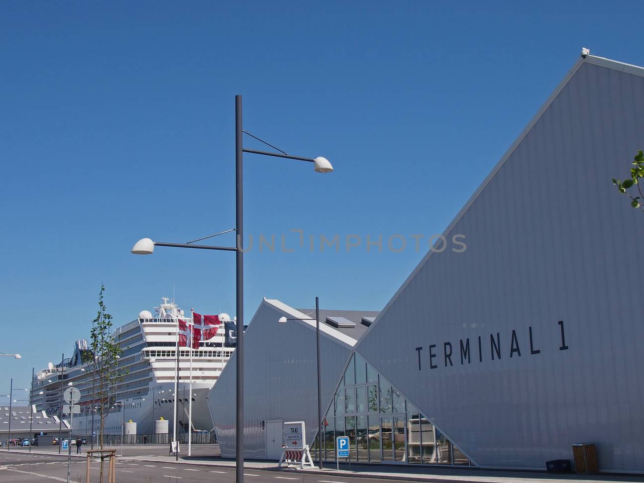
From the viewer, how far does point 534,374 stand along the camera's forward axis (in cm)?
2746

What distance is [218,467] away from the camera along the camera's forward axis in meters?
43.3

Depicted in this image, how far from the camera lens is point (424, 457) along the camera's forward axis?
33.9 metres

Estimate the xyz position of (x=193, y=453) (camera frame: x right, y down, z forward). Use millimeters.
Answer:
(-11740, 19507, 65536)

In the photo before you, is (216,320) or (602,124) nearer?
(602,124)

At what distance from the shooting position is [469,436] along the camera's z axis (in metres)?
30.9

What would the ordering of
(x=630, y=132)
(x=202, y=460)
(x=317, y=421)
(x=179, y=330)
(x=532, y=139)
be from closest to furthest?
(x=630, y=132) < (x=532, y=139) < (x=317, y=421) < (x=202, y=460) < (x=179, y=330)

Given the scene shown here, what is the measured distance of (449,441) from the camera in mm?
32149

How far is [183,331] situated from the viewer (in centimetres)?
6115

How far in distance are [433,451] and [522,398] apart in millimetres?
6911

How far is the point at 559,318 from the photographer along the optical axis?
26.5 m

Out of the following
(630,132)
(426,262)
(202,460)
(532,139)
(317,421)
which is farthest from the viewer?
(202,460)

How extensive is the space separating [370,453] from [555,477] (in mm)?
15847

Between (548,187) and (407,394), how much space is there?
13.1m

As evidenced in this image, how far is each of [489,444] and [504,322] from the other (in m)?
5.25

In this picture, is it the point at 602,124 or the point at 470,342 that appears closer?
the point at 602,124

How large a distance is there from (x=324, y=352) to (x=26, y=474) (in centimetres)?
1860

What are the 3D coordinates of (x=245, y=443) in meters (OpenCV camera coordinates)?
(-5.91, 15.63, 54.92)

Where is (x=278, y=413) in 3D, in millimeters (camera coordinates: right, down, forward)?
(-2939, 11673, 48166)

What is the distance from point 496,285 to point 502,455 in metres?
7.03

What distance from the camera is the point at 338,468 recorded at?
34.9 m

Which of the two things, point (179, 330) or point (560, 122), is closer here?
point (560, 122)

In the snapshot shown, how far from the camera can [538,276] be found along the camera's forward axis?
1088 inches
